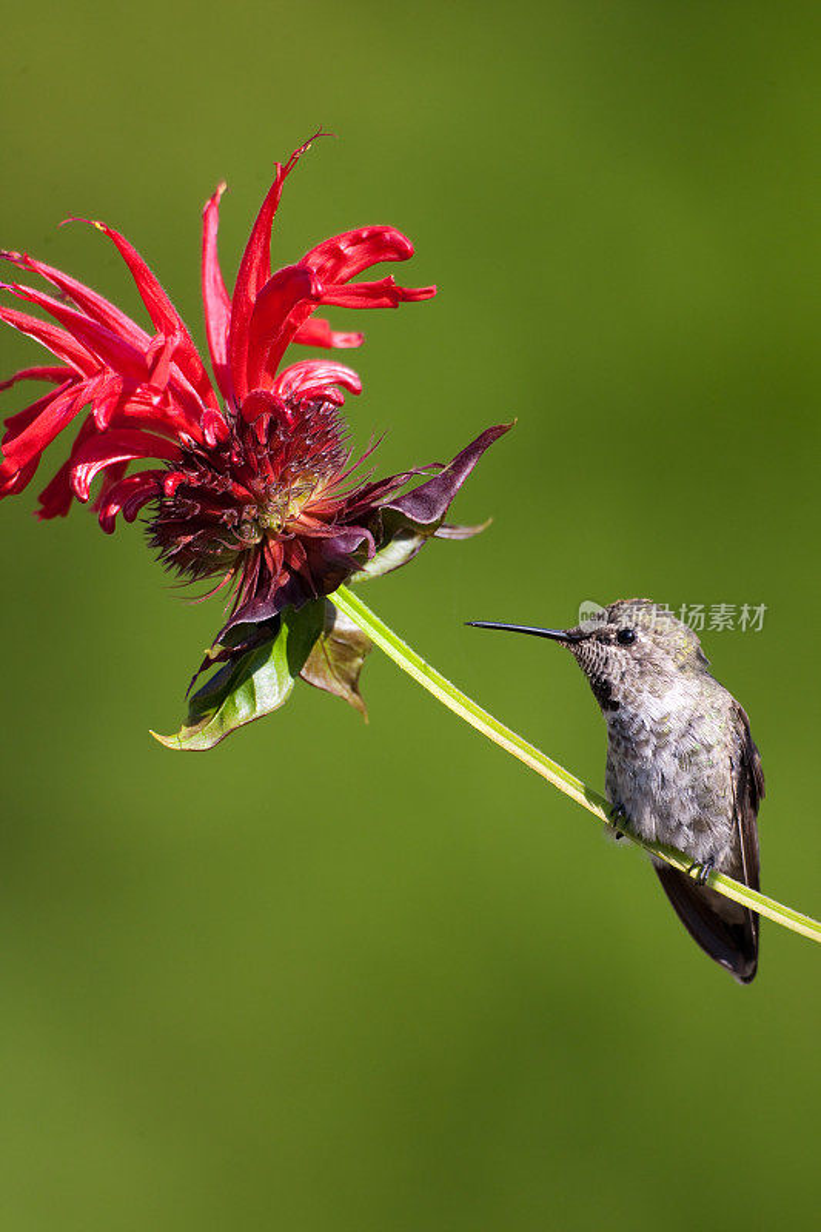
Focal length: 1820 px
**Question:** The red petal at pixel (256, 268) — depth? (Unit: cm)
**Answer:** ~29.3 cm.

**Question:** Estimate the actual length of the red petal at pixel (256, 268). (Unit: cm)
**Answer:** ~4.5 cm.

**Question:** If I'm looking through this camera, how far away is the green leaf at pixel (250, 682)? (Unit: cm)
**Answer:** ~28.9 cm.

